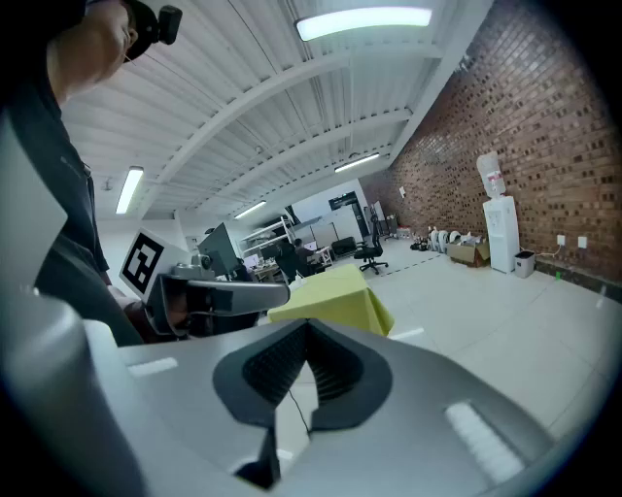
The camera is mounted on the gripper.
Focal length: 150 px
Report the depth value at point <399, 290>.
[1] 5.9 feet
[2] 11.1 feet
[1]
Report the depth value at the table at pixel <335, 293>.
[1] 4.9 feet
[2] 0.7 feet
[3] 2.6 feet
[4] 1.4 feet
[3]
Report the depth value at point <351, 139>.
[1] 5.0 feet
[2] 8.3 feet
[2]
Report the depth value at point <363, 171>.
[1] 7.1 feet
[2] 13.6 feet
[2]
Report the depth value at point <414, 224>.
[1] 12.3 feet
[2] 25.7 feet
[3] 5.9 feet
[4] 53.5 feet
[1]
Report the depth value at point <324, 282>.
[1] 3.4 feet
[2] 2.4 feet
[1]
